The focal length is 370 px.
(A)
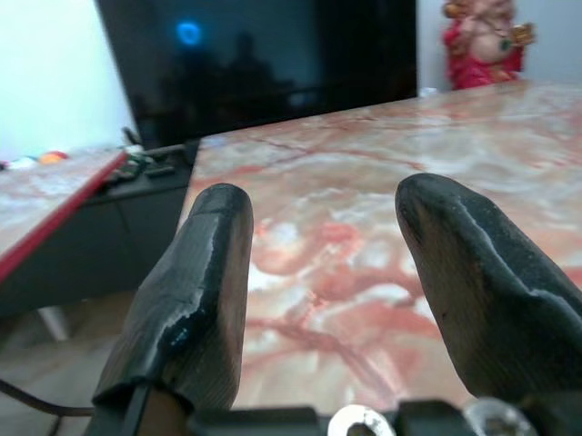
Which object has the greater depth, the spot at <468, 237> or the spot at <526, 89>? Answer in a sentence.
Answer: Looking at the spot at <468, 237> and the spot at <526, 89>, the one further back is the spot at <526, 89>.
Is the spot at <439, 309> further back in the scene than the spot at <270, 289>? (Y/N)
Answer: N.
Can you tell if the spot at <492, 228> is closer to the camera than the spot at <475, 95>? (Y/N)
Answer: Y.
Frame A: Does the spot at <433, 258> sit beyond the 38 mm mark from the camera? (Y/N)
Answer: Y.
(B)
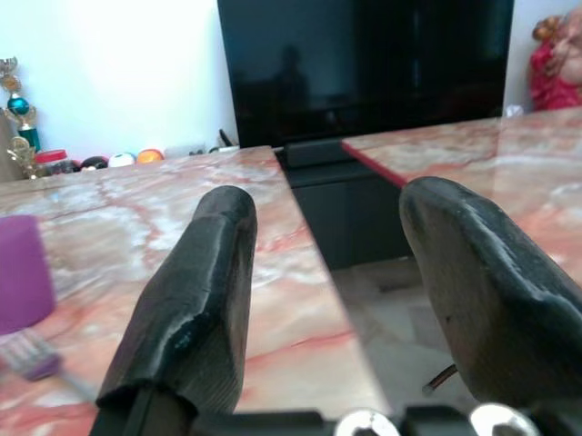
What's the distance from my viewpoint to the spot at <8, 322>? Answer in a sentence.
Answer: As far as I can tell, the spot at <8, 322> is 280 mm from the camera.
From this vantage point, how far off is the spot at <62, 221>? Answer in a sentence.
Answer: The z-distance from the camera to the spot at <62, 221> is 553 mm.
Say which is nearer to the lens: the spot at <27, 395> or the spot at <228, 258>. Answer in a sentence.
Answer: Between the spot at <27, 395> and the spot at <228, 258>, the lens is nearest to the spot at <228, 258>.
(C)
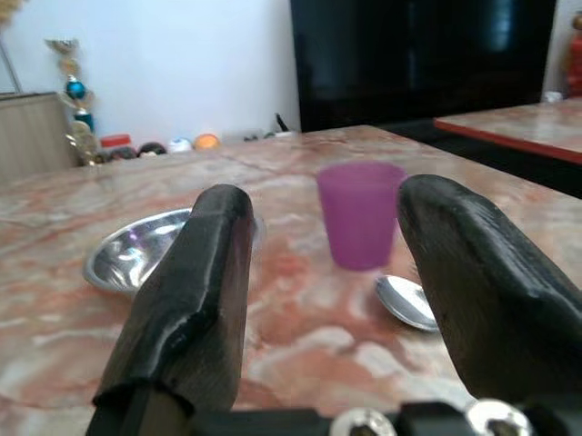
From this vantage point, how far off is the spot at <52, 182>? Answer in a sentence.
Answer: The z-distance from the camera to the spot at <52, 182> is 788 mm.
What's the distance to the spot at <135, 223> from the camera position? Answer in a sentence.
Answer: The estimated depth of the spot at <135, 223> from the camera is 327 mm.
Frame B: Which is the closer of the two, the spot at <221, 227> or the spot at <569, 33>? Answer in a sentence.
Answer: Between the spot at <221, 227> and the spot at <569, 33>, the one that comes first in depth is the spot at <221, 227>.
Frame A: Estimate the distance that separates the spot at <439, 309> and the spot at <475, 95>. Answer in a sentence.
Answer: Measured in 3D, the distance from the spot at <439, 309> to the spot at <475, 95> is 975 mm.
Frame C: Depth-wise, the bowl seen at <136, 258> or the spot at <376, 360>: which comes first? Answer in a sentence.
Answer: Looking at the bowl seen at <136, 258> and the spot at <376, 360>, the camera sits closer to the spot at <376, 360>.
